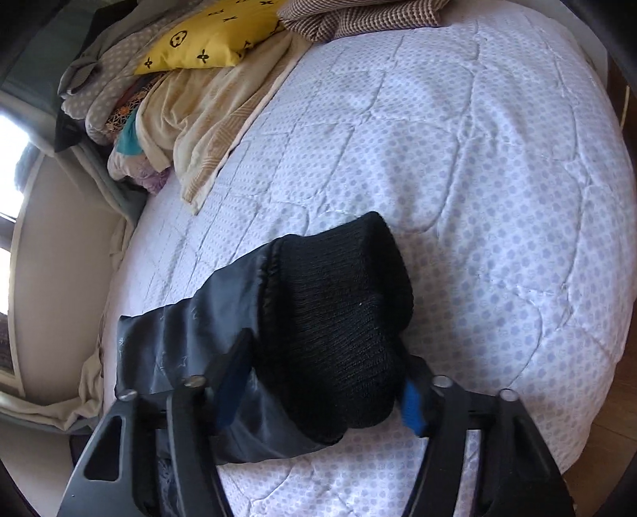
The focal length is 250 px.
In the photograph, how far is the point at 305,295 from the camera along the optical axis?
10.1 centimetres

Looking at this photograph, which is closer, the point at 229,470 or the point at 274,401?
the point at 274,401

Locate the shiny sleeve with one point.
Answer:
[191, 341]

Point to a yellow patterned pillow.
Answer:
(215, 35)

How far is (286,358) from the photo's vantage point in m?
0.096

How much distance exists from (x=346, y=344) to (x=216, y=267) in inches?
6.77

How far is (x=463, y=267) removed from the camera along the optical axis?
3.66 inches

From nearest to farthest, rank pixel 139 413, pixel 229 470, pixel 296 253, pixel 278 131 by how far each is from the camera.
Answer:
1. pixel 139 413
2. pixel 296 253
3. pixel 229 470
4. pixel 278 131

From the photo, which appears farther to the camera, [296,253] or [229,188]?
[229,188]

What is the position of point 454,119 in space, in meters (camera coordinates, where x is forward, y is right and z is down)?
(0.108, 0.083, -0.091)

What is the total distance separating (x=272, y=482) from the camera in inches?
4.77

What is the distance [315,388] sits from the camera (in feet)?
0.297

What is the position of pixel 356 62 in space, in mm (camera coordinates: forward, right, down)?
(179, 43, -213)

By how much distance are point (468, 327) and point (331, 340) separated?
0.057 meters

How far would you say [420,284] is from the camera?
0.104 meters

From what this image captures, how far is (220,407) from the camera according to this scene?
0.218 feet

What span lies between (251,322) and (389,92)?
18.4 centimetres

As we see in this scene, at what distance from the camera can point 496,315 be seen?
79 mm

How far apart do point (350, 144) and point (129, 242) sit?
2.595 feet

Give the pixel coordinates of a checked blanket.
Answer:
(358, 15)
